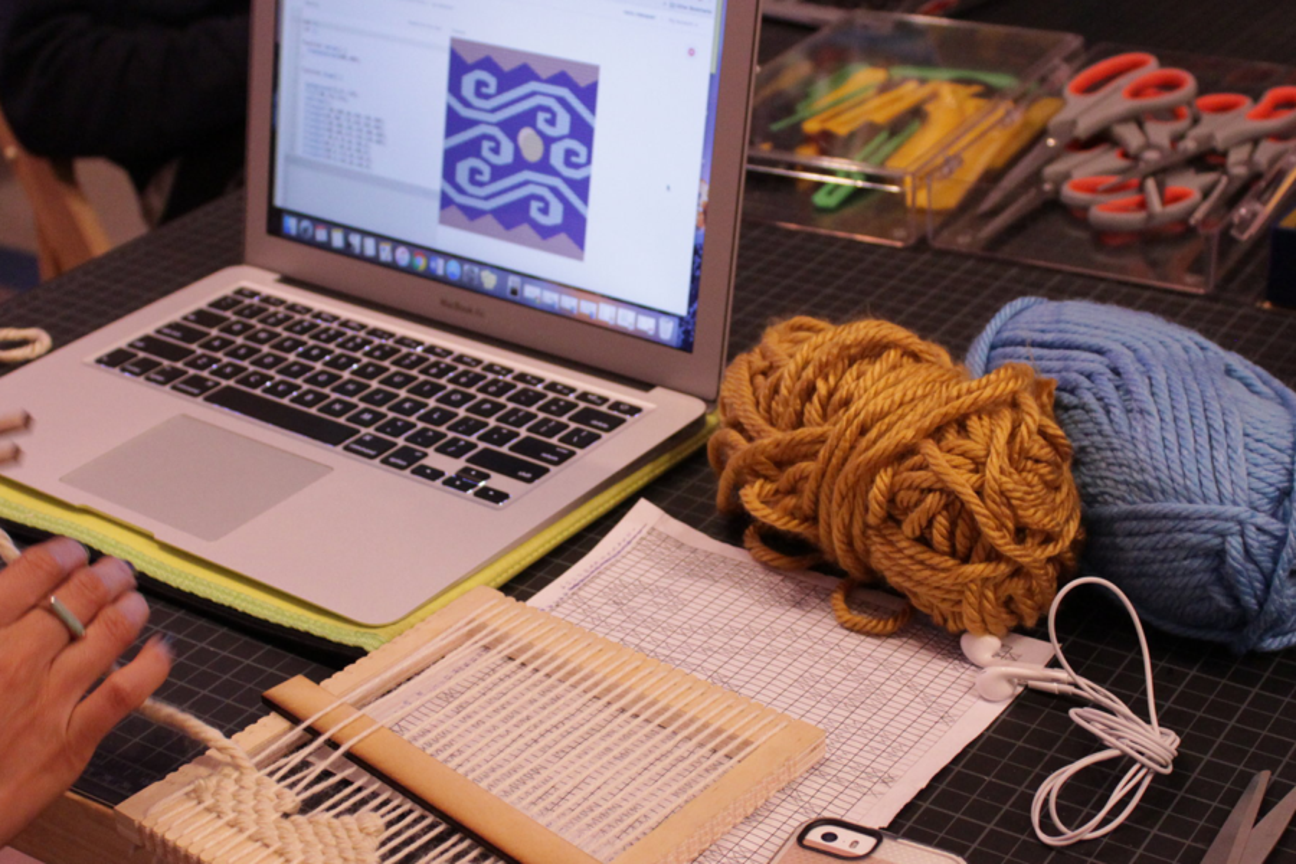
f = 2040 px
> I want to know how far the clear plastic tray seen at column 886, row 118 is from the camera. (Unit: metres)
1.435
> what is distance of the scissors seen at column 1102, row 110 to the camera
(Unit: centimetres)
136.8
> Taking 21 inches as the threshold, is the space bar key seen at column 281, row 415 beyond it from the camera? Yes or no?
Yes
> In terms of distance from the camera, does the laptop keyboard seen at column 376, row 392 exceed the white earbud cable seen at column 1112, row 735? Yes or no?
Yes
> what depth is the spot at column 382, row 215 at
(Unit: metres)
1.191
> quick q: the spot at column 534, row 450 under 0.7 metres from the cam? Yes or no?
No
